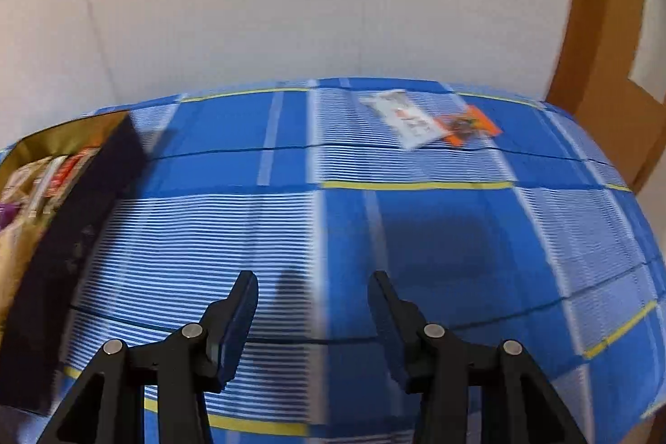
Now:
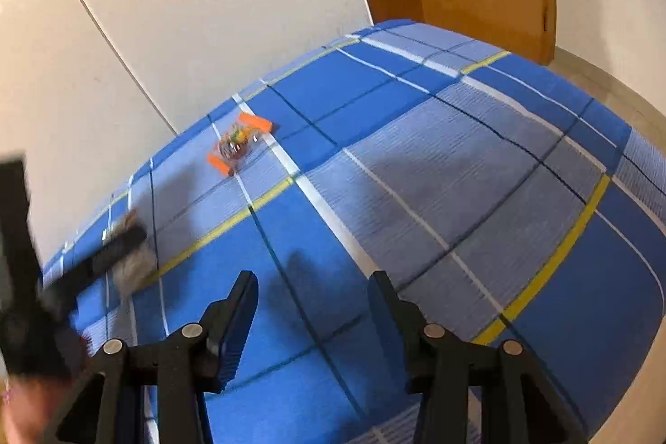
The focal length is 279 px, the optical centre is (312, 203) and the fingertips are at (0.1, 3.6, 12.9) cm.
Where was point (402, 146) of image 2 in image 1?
[575, 209]
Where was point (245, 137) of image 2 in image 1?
[477, 128]
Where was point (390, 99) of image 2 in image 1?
[567, 173]
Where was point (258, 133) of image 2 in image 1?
[481, 132]
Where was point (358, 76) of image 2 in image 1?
[547, 140]
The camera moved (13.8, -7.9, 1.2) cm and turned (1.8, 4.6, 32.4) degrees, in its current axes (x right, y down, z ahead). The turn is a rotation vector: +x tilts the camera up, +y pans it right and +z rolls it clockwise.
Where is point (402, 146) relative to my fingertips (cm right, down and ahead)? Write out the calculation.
Same point in image 1: (575, 209)
Lens distortion: too large to triangulate
Depth by eye ≈ 18.3 cm
Right of the camera ≈ 6.2 cm
Down from the camera ≈ -3.9 cm
From the fingertips = (right, down, depth) − fingertips = (6.2, -3.9, 18.3) − (0.1, 3.6, 12.9) = (6.1, -7.5, 5.4) cm
Is that point where the fingertips would close? no
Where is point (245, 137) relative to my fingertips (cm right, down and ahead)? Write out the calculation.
Same point in image 1: (477, 128)
Lens distortion: too large to triangulate
Depth by eye ≈ 22.7 cm
Right of the camera ≈ -5.7 cm
Down from the camera ≈ -5.5 cm
From the fingertips = (right, down, depth) − fingertips = (-5.7, -5.5, 22.7) − (0.1, 3.6, 12.9) = (-5.8, -9.1, 9.8) cm
Is that point where the fingertips would close? no
